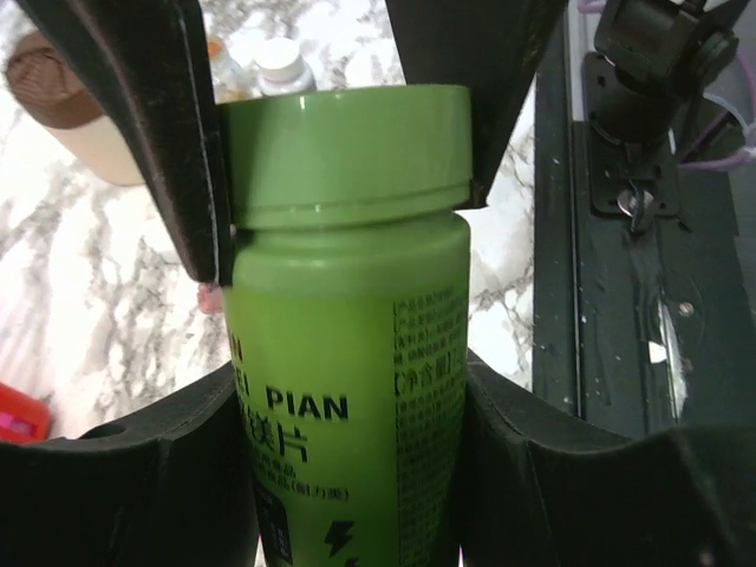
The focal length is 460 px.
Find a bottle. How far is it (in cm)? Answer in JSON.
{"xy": [345, 300], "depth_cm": 6.9}
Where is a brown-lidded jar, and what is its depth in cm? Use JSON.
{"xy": [43, 83], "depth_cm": 36.6}
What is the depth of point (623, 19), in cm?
32.0
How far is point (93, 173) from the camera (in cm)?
47.3
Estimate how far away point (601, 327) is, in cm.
35.5
